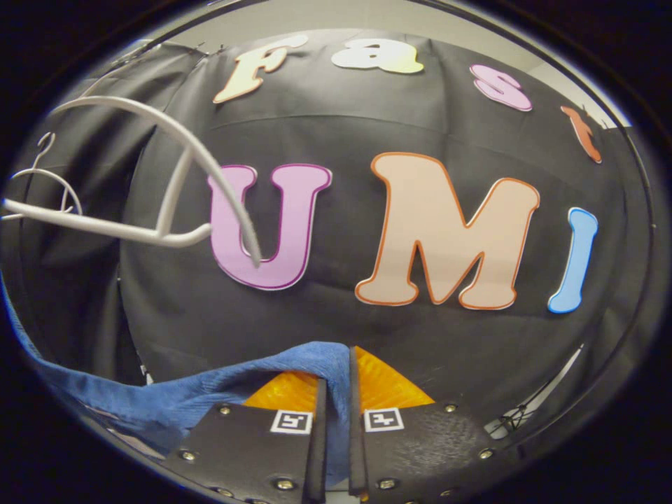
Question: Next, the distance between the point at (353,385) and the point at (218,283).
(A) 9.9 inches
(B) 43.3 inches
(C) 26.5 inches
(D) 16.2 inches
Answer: D

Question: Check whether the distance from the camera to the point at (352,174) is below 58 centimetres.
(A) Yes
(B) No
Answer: A

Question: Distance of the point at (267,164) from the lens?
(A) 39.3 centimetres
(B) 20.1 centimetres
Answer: A

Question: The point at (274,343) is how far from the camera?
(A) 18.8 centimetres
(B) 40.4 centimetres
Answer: B

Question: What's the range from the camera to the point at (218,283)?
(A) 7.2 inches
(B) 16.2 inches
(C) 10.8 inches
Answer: B

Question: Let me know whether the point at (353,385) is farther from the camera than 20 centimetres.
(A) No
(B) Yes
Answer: A

